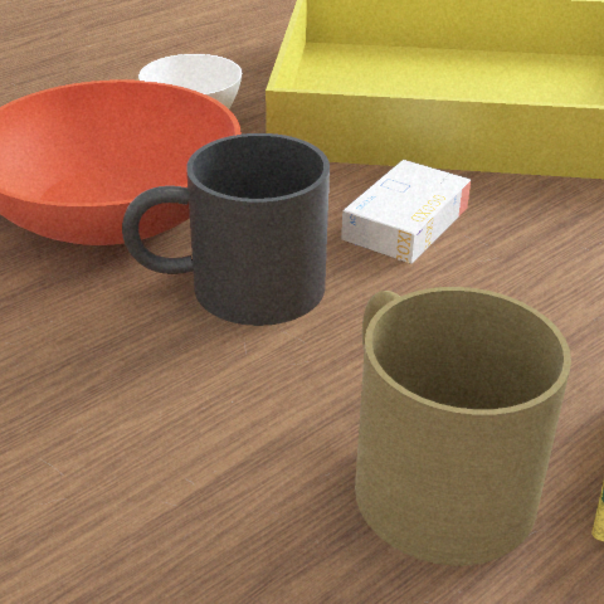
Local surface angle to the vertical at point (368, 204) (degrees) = 90
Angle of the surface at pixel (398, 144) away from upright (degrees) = 0
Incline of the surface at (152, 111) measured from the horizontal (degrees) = 64
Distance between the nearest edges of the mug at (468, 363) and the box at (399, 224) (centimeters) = 13
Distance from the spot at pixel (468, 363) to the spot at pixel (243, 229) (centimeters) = 15
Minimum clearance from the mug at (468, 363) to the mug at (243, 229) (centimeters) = 8
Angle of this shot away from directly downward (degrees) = 54
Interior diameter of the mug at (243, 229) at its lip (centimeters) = 8
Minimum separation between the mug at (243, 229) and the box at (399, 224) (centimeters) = 3
